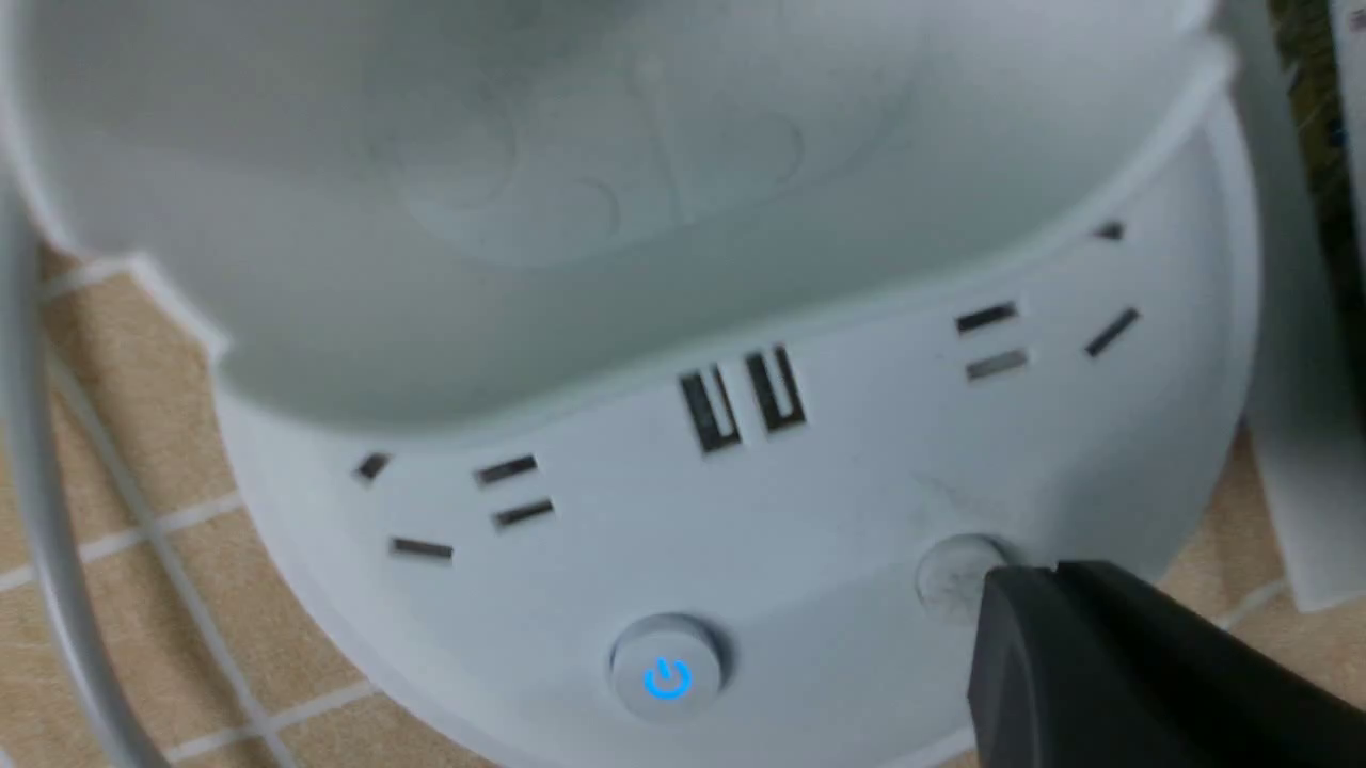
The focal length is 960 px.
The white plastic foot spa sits 66 millimetres from the camera.
